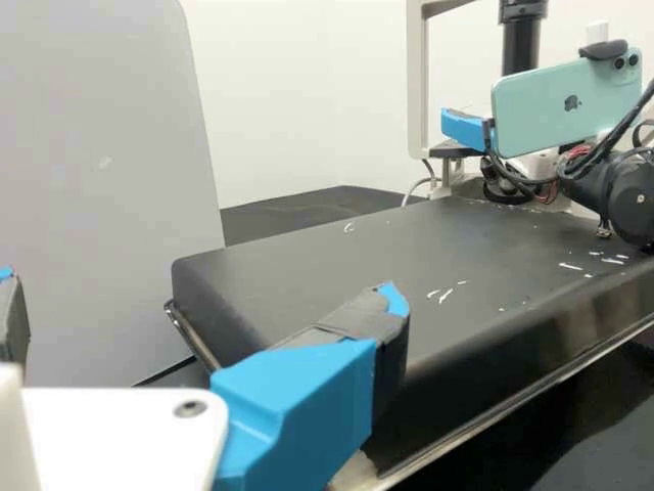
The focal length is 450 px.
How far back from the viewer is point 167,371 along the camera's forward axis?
0.468 m

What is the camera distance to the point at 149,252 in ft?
1.438

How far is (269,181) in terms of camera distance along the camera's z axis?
1.337 metres

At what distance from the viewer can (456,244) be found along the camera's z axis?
39.7cm

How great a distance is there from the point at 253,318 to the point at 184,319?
124mm

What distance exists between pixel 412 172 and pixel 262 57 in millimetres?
512

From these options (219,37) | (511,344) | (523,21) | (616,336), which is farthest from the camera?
(219,37)

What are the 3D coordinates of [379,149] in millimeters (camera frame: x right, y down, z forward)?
(156, -278, 1311)

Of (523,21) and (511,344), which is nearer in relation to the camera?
(511,344)

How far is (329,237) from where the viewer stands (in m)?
0.448

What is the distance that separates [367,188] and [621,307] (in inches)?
41.88

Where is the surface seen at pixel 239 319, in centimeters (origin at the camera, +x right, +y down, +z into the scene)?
(-5.7, 4.9, 30.6)

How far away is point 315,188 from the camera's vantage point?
143.8cm

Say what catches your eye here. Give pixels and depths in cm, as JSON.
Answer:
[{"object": "scuffed black tray", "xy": [480, 257], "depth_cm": 36.3}]

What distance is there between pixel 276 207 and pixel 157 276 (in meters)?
0.774

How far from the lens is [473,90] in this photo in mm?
1022

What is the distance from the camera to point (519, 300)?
28.7 centimetres
